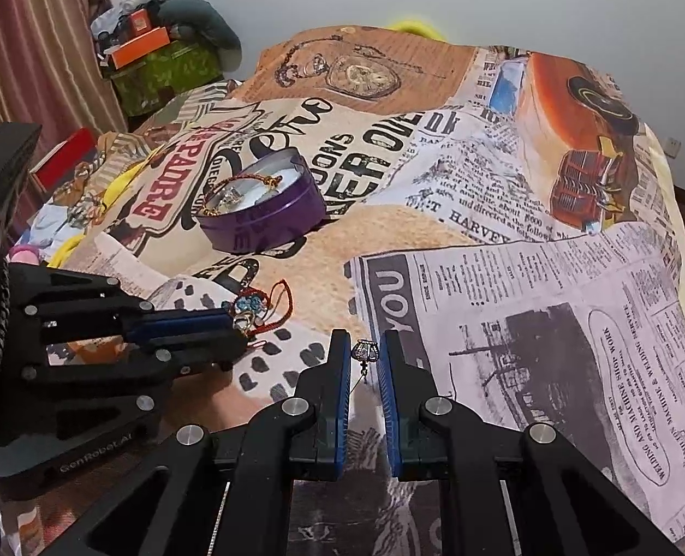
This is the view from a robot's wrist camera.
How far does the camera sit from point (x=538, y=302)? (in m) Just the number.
0.193
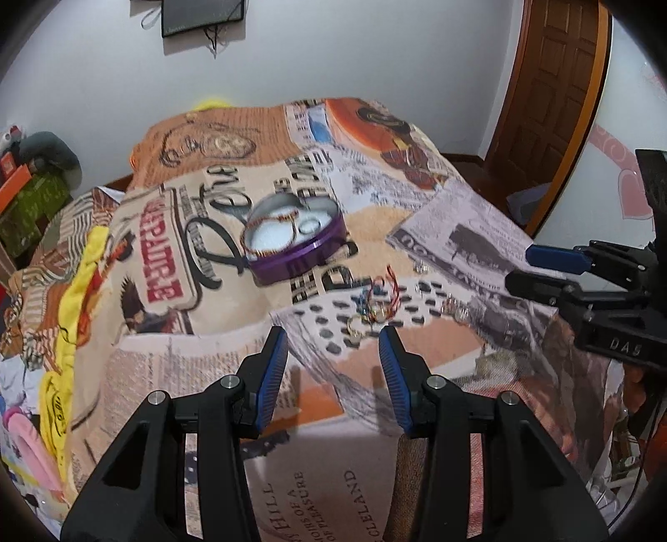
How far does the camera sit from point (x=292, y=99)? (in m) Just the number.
1.163
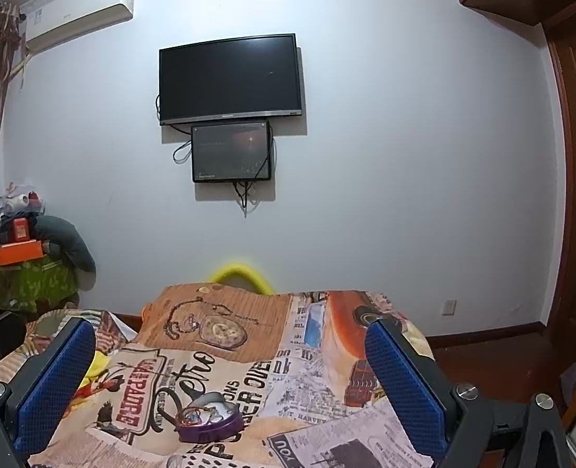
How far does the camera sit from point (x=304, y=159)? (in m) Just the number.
1.588
